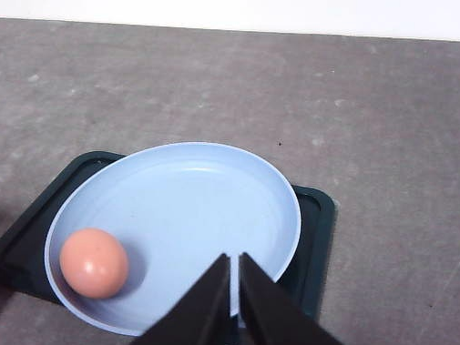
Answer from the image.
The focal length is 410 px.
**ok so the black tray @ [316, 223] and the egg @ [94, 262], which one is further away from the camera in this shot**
The black tray.

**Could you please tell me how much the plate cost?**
Sorry, I can't tell from the photo.

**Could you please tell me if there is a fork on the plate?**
No, there isn't a fork on the plate.

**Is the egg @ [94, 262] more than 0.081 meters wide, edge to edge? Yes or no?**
No.

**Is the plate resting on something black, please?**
Yes, it is.

